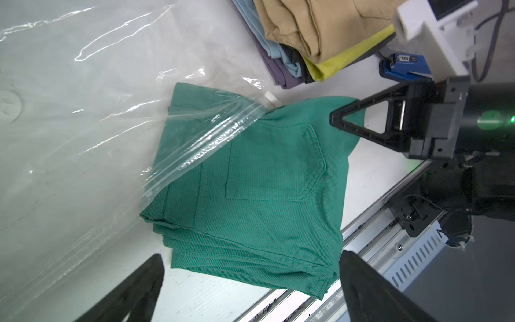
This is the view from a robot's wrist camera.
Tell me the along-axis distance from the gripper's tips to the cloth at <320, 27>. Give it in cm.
about 22.1cm

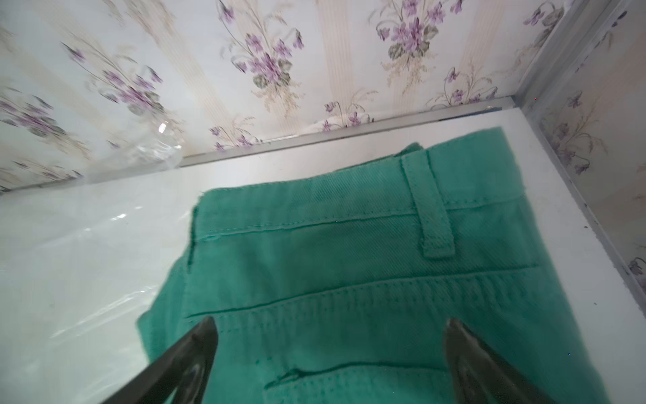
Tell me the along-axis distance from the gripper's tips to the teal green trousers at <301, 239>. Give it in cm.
about 6.4cm

